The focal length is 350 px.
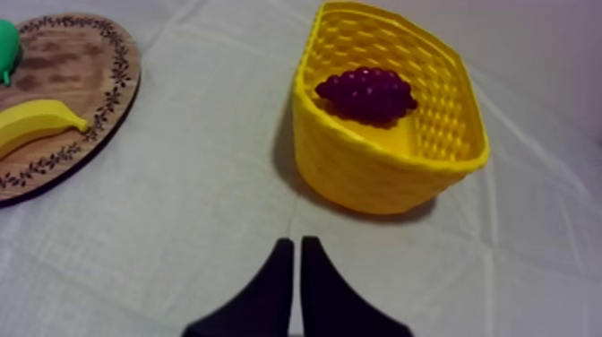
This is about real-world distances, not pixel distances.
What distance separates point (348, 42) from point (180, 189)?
0.826 ft

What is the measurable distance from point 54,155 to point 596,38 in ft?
2.825

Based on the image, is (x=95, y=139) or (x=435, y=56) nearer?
(x=95, y=139)

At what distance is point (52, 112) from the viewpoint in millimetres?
258

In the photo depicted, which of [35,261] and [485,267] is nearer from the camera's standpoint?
[35,261]

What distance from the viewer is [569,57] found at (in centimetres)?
52.3

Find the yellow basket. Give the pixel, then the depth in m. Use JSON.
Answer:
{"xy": [376, 171], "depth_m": 0.255}

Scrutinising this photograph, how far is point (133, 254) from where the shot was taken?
0.243 metres

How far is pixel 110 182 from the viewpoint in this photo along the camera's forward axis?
0.271 m

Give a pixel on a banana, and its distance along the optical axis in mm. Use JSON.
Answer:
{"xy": [36, 121], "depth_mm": 252}

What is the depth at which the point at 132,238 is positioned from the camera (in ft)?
0.819

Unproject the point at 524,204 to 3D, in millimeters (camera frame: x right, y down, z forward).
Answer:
(288, 47, 404)

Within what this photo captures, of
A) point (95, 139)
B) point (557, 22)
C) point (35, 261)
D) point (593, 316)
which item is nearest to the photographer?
point (35, 261)

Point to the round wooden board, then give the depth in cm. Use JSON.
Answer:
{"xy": [84, 85], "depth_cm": 31.6}

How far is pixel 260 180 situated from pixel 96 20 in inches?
12.75

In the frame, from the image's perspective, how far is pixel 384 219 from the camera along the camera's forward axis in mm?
330

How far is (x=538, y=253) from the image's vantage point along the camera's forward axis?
0.362 metres

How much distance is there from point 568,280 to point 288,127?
41.0cm

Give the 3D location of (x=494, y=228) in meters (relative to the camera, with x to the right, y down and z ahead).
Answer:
(0.216, 0.068, 0.364)

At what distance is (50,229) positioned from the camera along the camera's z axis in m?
0.228
